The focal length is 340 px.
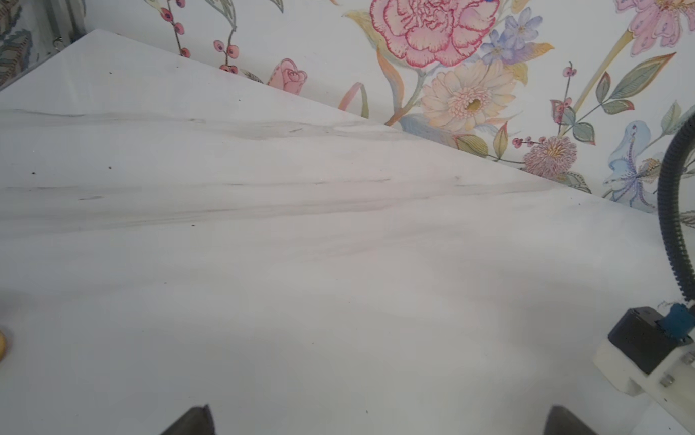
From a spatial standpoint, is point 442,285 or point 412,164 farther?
point 412,164

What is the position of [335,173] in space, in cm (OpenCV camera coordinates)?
(-1.3, -4.9, 41.6)

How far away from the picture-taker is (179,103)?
1.378ft

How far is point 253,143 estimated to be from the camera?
16.19 inches

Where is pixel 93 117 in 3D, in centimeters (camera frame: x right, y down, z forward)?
(-25.0, -9.2, 36.8)

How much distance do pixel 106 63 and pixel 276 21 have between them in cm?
20.2

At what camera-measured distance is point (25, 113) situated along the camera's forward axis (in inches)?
13.64

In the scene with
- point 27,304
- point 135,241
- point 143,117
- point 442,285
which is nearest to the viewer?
point 27,304

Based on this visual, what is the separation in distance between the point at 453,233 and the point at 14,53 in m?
0.549

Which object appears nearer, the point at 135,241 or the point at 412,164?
the point at 135,241

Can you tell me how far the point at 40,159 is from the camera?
31.9 cm

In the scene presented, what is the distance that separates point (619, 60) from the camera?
1.491ft

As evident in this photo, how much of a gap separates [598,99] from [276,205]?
50.1 cm

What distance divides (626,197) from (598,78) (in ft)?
0.878

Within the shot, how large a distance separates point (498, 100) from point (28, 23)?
61.0cm

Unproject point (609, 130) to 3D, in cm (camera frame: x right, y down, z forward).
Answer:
(43.0, -13.3, 52.2)

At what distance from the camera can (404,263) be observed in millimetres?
351

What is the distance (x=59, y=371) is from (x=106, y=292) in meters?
0.053

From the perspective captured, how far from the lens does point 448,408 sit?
10.27 inches

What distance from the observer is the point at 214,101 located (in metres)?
0.441

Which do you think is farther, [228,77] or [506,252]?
[228,77]

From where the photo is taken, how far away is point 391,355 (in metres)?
0.279

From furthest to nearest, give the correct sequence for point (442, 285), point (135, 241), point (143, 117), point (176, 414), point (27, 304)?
point (143, 117), point (442, 285), point (135, 241), point (27, 304), point (176, 414)
